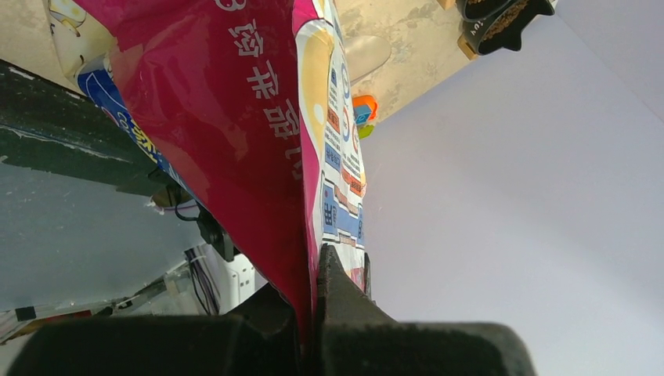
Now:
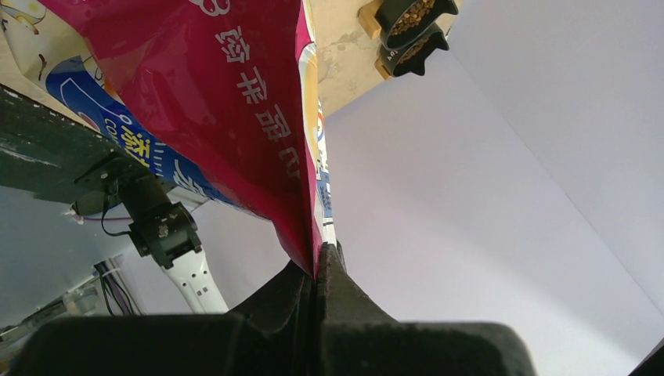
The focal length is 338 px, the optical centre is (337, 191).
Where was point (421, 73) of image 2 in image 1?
[517, 47]
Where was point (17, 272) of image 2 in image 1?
[120, 253]
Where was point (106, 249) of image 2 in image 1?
[193, 237]
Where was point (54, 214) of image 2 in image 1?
[138, 205]
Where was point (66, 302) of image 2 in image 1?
[166, 282]
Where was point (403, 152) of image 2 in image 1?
[494, 143]
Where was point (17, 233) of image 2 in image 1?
[111, 221]
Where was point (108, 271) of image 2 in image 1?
[195, 257]
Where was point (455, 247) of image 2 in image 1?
[558, 257]
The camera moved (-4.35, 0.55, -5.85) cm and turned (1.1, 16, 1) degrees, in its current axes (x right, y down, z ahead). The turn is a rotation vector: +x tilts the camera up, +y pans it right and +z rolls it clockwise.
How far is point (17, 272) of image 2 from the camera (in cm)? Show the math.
Same point in image 1: (120, 253)
Lens distortion: small
Without the rotation = (120, 253) rotated by (-1.1, -16, -1) degrees = (-48, 284)
Parallax in x = -48 - 17 = -65 px
Pixels from centre = -48 - 337 = -385 px
Depth = (focal length * move right - pixels from centre * move ahead) / parallax = (338 * (-4.35) - (-385) * (-5.85)) / (-65) = (-1470.3 - 2252.25) / (-65) = -3722.55 / (-65) = 57.3 cm
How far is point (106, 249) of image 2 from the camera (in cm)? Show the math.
Same point in image 1: (193, 237)
Lens distortion: small
Without the rotation = (193, 237) rotated by (-1.1, -16, -1) degrees = (63, 257)
Parallax in x = 63 - 106 = -43 px
Pixels from centre = 63 - 337 = -274 px
Depth = (focal length * move right - pixels from centre * move ahead) / parallax = (338 * (-4.35) - (-274) * (-5.85)) / (-43) = (-1470.3 - 1602.9) / (-43) = -3073.2 / (-43) = 71.5 cm
